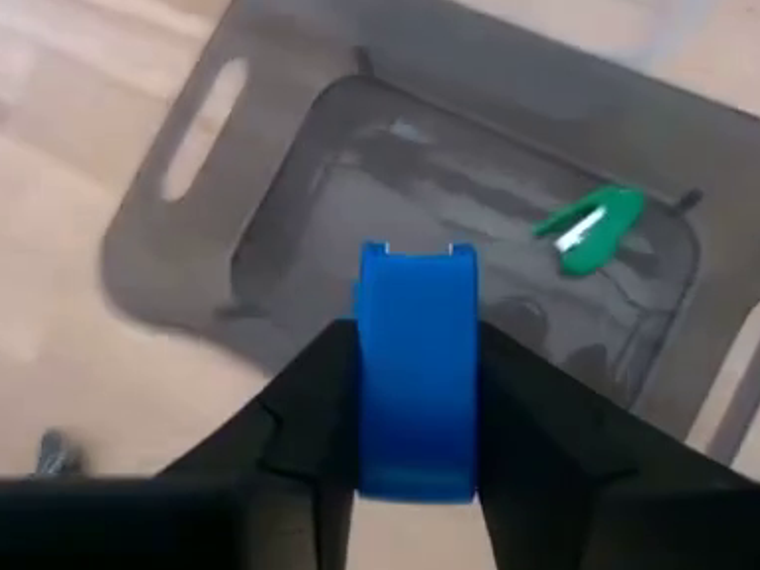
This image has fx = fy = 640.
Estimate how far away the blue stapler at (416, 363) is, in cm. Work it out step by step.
Actual span ≈ 3.6 cm
Endpoints: (416, 254), (416, 501)
Span in the image = 501 − 254 = 247 px
Distance from the camera = focal length × actual span ÷ span in the image = 640 × 3.6 ÷ 247 = 9.3 cm
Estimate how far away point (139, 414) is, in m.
0.290
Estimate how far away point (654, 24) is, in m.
0.265
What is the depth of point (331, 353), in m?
0.090
